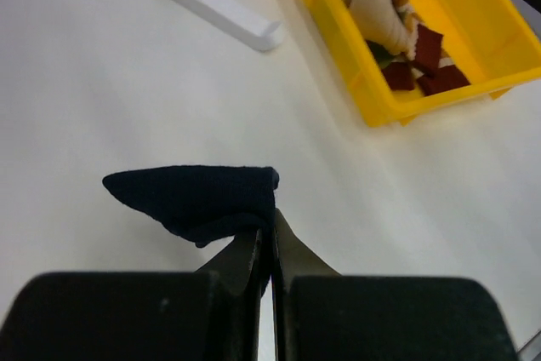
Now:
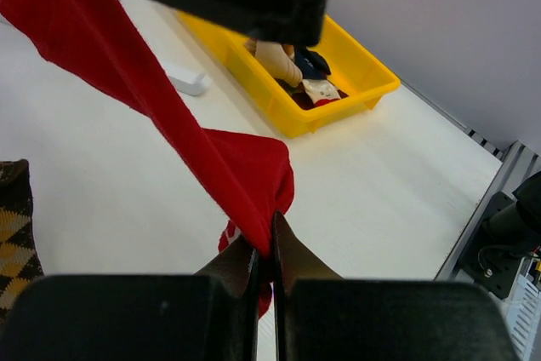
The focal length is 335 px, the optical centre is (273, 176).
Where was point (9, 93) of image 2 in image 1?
[50, 26]
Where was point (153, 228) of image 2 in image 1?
hidden
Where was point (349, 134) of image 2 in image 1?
[451, 129]
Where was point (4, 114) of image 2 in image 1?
[41, 54]
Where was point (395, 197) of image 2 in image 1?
[491, 230]
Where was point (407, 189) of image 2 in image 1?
[511, 222]
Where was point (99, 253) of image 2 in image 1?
[114, 246]
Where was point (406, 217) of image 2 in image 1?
[497, 262]
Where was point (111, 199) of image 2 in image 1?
hidden
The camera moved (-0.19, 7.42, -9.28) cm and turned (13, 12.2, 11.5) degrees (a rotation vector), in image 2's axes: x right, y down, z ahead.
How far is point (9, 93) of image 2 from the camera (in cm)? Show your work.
Same point in image 1: (50, 26)
Lens distortion: small
Without the rotation = (50, 26) rotated by (-13, -12.2, -11.5) degrees = (-74, 150)
Disparity in x = -74 − 9 = -83 px
Pixels from centre = -74 − 273 = -347 px
Depth = (focal length × move right − pixels from centre × move ahead) / disparity = (335 × (-0.19) − (-347) × (-9.28)) / (-83) = (-63.65 − 3220.16) / (-83) = -3283.81 / (-83) = 39.6 cm
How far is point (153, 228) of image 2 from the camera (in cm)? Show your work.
Same point in image 1: hidden, so can't triangulate
Depth by eye ≈ 34.6 cm
